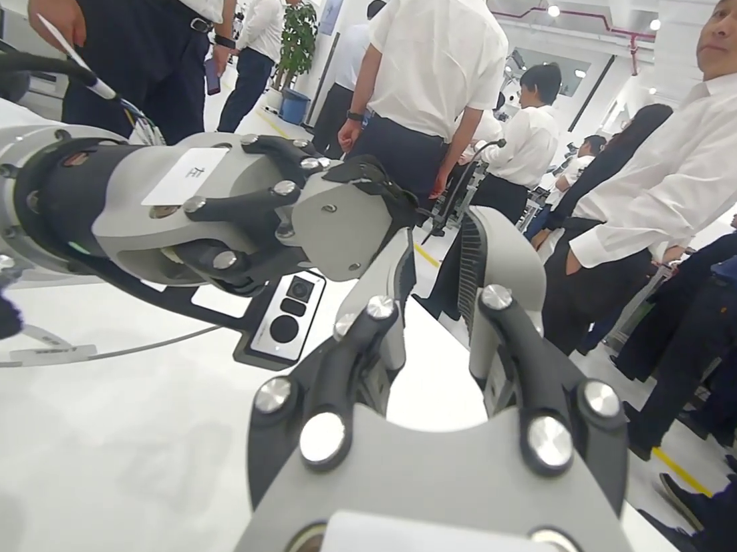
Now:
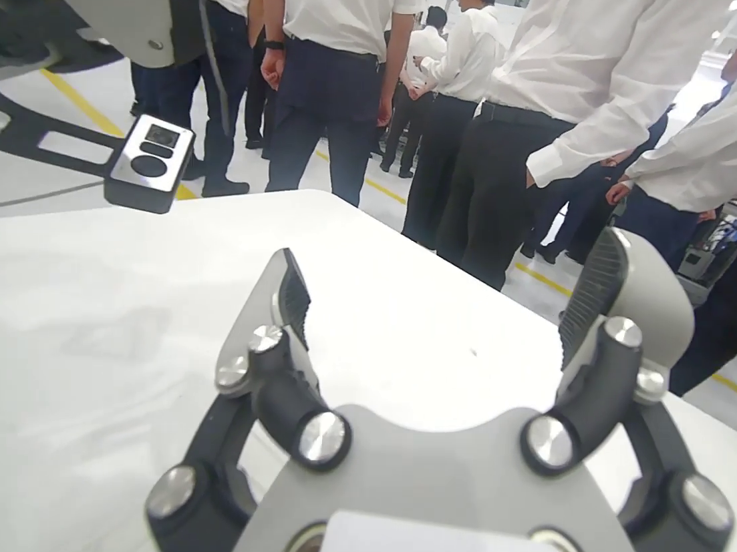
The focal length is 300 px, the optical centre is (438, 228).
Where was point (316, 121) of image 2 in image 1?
hidden
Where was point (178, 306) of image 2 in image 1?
[236, 425]
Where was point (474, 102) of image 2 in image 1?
[524, 186]
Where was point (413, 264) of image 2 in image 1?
[464, 380]
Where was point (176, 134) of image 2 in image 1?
[311, 285]
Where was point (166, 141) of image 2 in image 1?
[301, 294]
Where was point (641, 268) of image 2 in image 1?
moved
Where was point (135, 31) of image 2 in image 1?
[349, 262]
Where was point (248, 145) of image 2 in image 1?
hidden
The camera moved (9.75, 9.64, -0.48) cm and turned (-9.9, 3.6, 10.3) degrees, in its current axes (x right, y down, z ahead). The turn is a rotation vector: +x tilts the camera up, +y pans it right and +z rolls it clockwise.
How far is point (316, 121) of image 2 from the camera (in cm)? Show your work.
Match in image 1: hidden, so can't triangulate
Estimated depth ≈ 116.6 cm
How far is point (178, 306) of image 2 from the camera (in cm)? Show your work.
Match in image 1: (236, 425)
Lens distortion: small
Corrected for the turn = (236, 425) rotated by (9.9, -3.6, -10.3) degrees = (262, 395)
Disparity in y = 395 - 306 = 89 px
Pixels from centre = 395 - 228 = 167 px
Depth = (focal length × move down - pixels from centre × move ahead) / disparity = (300 × 9.64 - 167 × (-0.48)) / 89 = (2892 - (-80.16)) / 89 = 2972.16 / 89 = 33.4 cm
